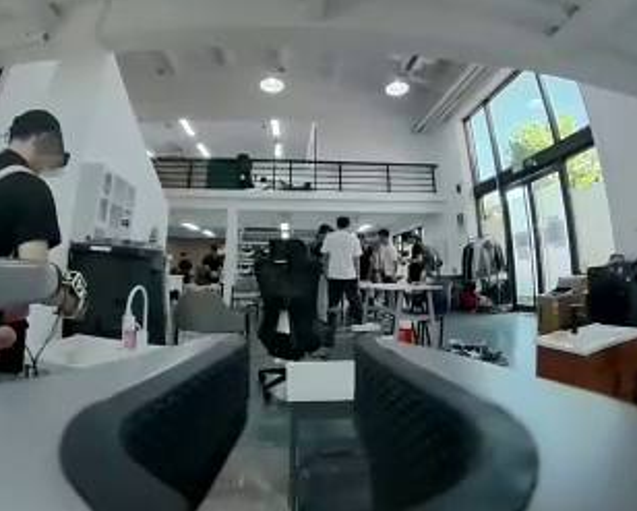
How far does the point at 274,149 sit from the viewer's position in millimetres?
6605

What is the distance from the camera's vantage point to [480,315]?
593.1 cm

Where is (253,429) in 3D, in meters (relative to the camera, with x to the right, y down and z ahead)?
(-0.370, 1.053, 1.811)

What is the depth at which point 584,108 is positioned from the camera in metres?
3.647

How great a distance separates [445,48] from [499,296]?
5.496 m

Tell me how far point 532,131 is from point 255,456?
6.290m

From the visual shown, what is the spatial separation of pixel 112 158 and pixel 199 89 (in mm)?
4038

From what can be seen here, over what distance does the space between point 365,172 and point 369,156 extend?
433mm

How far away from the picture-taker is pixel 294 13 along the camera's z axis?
60.28 inches

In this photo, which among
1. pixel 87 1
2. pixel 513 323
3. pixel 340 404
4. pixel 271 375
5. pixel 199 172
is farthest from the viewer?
pixel 199 172

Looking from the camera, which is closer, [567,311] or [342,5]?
[342,5]

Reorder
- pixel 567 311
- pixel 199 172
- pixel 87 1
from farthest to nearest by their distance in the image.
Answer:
pixel 199 172
pixel 567 311
pixel 87 1

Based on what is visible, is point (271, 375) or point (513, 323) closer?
point (271, 375)

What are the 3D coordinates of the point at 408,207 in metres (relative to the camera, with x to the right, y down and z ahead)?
(1.996, -1.005, 6.768)

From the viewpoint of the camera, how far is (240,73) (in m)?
6.357

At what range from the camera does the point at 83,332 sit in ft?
5.283

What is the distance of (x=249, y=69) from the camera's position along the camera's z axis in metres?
6.370

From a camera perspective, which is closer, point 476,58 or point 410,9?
point 410,9

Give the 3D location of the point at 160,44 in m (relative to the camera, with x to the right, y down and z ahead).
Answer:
(-1.063, -1.373, 1.619)

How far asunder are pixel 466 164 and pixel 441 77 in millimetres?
2127

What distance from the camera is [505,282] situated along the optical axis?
596.5 centimetres

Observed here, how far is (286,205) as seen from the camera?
21.275ft

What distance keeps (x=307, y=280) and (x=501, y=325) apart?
4062 mm
